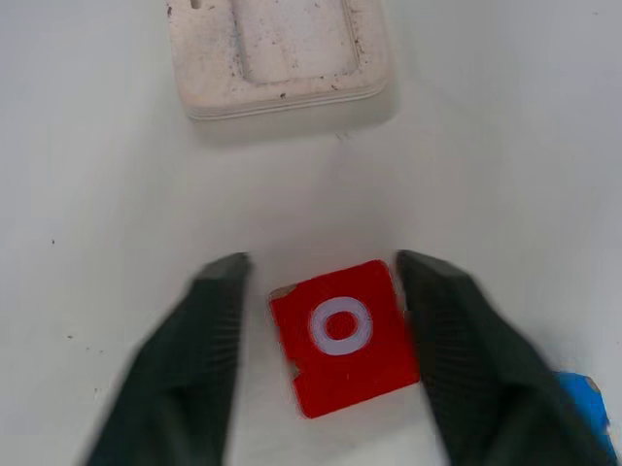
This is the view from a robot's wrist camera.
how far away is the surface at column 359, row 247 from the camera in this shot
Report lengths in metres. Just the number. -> 0.108
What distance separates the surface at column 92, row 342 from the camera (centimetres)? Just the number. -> 10.2
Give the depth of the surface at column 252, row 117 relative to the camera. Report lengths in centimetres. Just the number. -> 11.0
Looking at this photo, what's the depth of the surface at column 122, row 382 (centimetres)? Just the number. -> 6.4
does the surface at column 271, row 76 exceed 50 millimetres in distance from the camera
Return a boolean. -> true
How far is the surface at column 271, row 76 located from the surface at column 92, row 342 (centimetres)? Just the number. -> 8.7
